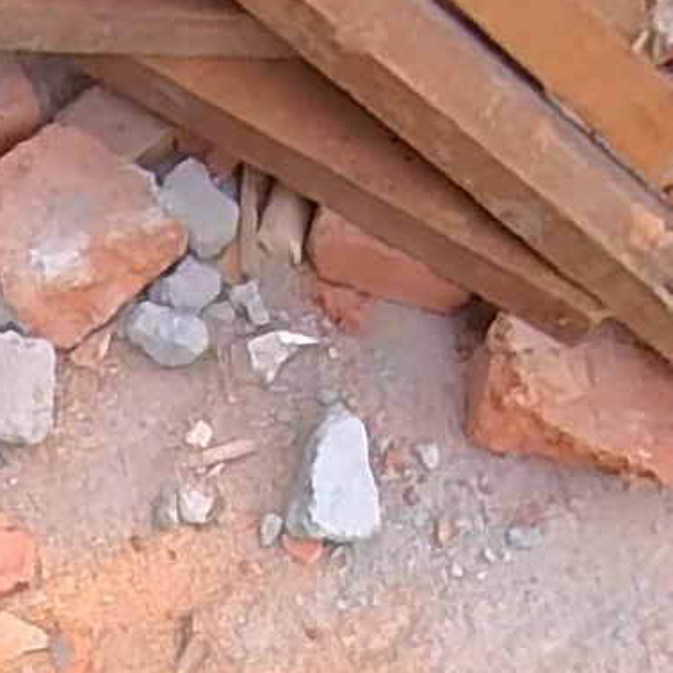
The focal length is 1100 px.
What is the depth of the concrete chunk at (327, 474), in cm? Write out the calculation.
Edge pixels: (334, 404), (334, 544)
Physical size ≈ 7.5 cm
Apparent size = 544 - 404 = 140 px
Depth = focal length · physical size / apparent size = 1100 · 7.5 / 140 = 58.9 cm
